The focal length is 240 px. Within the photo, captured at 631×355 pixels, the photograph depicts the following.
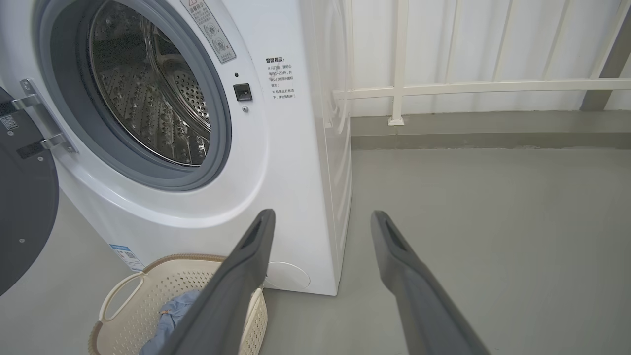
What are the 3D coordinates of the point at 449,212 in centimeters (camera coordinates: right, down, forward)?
(39.7, 10.5, 71.4)

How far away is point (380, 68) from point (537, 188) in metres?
0.716

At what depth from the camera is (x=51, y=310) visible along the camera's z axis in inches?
23.67

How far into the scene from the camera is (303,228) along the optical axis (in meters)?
0.419

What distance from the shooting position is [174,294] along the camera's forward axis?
55.2 cm

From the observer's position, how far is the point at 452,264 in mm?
570

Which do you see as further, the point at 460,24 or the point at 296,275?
the point at 460,24

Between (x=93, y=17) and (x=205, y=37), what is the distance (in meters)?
0.236

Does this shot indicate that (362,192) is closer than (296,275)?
No

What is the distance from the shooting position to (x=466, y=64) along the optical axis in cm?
98.2

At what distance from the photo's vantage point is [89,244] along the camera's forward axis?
807mm

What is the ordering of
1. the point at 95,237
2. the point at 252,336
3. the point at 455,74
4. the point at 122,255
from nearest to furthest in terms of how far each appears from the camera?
the point at 252,336 → the point at 122,255 → the point at 95,237 → the point at 455,74

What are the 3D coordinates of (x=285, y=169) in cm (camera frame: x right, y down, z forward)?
(-4.1, -1.0, 35.7)

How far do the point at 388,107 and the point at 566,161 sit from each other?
0.679 meters

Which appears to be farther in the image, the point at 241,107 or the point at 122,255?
the point at 122,255

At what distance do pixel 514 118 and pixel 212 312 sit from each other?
133.8 cm

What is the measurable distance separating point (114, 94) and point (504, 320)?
87.3cm

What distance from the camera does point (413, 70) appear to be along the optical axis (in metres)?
1.034

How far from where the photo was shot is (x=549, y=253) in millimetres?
552

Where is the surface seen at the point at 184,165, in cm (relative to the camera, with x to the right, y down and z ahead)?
(-25.2, -2.2, 47.6)

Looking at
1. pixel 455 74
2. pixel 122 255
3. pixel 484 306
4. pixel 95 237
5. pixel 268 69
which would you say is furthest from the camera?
pixel 455 74

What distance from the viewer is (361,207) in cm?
78.2

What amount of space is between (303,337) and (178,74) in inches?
25.96
